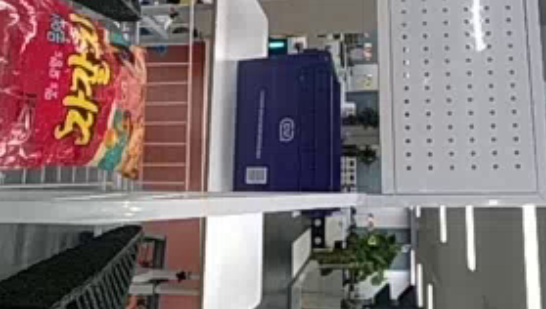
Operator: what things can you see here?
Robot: a snack bag, a box, white shelves, a black basket and a plant
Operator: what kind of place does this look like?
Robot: it looks like an indoor space with white shelving, seen with the camera turned on its side.
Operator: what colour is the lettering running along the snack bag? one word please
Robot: yellow
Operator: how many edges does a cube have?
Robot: a cube has 12 edges.
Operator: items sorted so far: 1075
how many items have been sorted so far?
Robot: 1075 items have been sorted so far.
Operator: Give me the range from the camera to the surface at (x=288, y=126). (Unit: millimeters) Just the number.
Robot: 1373
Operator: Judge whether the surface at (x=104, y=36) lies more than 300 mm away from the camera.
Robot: yes
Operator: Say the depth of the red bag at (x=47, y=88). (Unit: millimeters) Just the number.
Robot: 368
